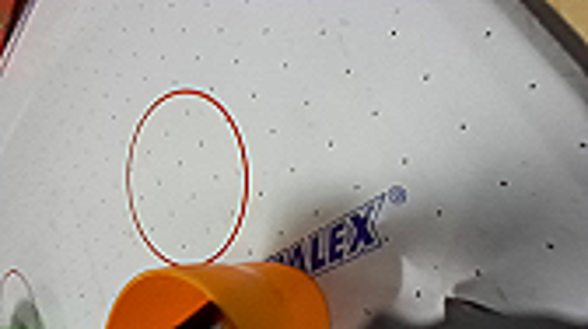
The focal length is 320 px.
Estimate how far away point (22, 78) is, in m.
0.38
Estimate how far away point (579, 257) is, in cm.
10.7
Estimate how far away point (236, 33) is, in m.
0.19
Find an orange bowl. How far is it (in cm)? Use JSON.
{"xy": [218, 295], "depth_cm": 11.1}
